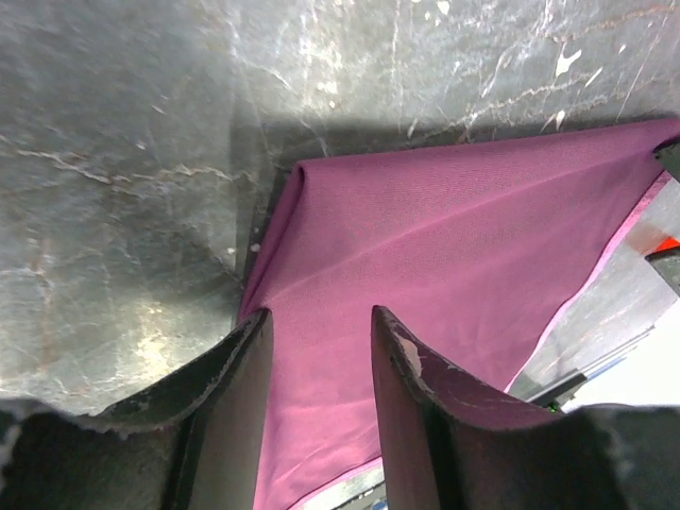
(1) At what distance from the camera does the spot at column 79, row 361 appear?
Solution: 11.9cm
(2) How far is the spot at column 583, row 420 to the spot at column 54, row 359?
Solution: 12.3cm
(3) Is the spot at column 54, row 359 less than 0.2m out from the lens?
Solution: yes
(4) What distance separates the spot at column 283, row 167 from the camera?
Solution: 11.5cm
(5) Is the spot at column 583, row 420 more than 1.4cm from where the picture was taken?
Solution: yes
